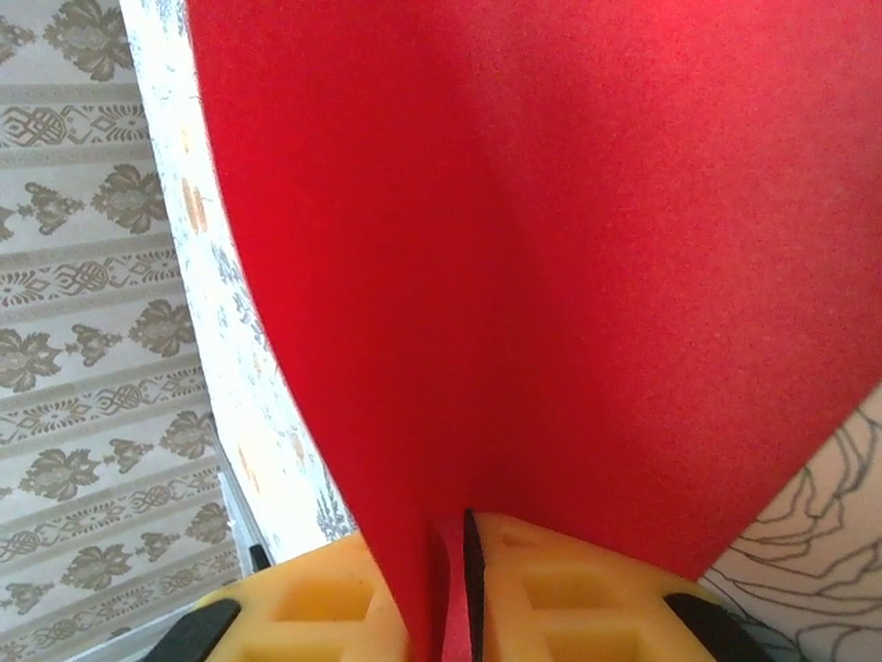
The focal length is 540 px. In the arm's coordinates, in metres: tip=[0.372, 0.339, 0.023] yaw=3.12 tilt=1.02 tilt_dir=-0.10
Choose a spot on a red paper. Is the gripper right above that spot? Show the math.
Red paper: pixel (551, 250)
Where the gripper would land: (489, 518)
Offset right in the image ≈ 0.012 m
Offset up in the image ≈ 0.051 m
Image right, in the arm's axes = (cos(yaw), sin(yaw)) = (cos(3.12), sin(3.12)) = (-1.000, 0.022)
Image up, in the arm's axes = (-sin(yaw), cos(yaw)) = (-0.022, -1.000)
Move = offset right × image right + offset up × image up = 0.012 × (-1.000, 0.022) + 0.051 × (-0.022, -1.000) = (-0.013, -0.051) m
Target = tip + move = (0.372, 0.339) + (-0.013, -0.051) = (0.359, 0.288) m
Distance to move = √((-0.013)² + (-0.051)²) = 0.053 m
Lined up (within 0.02 m)? 0.053 ≥ 0.02, so no
